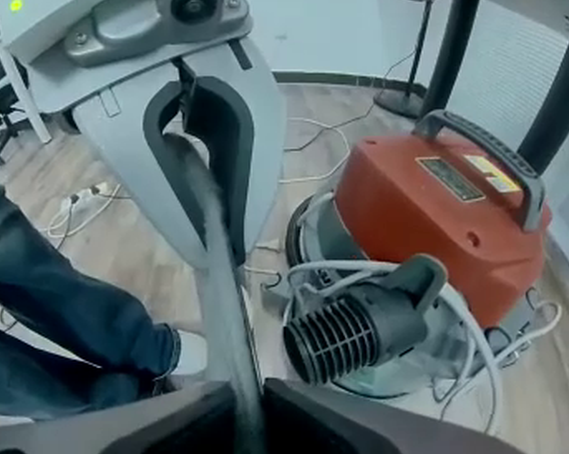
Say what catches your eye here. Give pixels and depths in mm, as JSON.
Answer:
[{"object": "inlet", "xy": [359, 320], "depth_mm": 164}]

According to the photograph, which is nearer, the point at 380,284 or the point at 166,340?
the point at 380,284

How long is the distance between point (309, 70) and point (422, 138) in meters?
1.77

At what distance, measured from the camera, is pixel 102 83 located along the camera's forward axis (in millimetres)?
85

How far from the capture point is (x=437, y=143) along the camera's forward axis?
9.85 inches

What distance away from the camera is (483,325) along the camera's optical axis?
0.608 feet

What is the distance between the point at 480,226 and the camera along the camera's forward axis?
16.6cm

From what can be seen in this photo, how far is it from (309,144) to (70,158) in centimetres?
124.6

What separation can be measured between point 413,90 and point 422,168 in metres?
2.10

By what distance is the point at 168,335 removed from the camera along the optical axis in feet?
1.41

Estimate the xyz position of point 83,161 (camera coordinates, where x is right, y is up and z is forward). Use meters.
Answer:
(-0.992, 0.359, 1.017)

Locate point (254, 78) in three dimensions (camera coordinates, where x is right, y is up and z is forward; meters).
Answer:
(-0.013, 0.075, 0.117)

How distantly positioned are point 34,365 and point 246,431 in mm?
370

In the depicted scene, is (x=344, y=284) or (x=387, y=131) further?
(x=387, y=131)

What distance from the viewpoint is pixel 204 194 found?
13.1 centimetres

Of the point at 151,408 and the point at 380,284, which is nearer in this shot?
the point at 151,408

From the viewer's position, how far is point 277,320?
574 millimetres

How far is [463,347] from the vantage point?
7.54 inches
